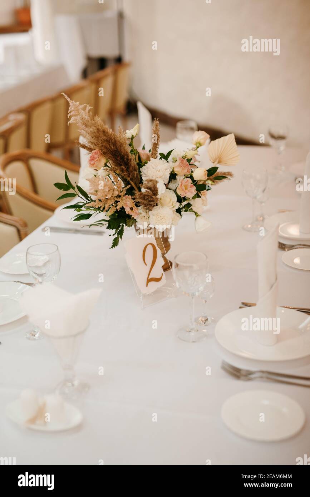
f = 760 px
Q: What depth does the camera see the silver knife located at (72, 230) at?
A: approx. 2.32m
Q: What's the distance to the white dinner plate located at (262, 415) from the camera position?
A: approx. 1.49m
Q: Quick one: depth of the table number card located at (145, 263)?
A: approx. 1.89m
Q: Along the viewing direction, how far away is the rolled white napkin located at (266, 286)?
A: approx. 1.66m
Q: Straight-line distance, the rolled white napkin located at (266, 286) to pixel (293, 407)?
A: approx. 0.28m
Q: depth of the crystal water glass located at (43, 270)
A: approx. 1.79m
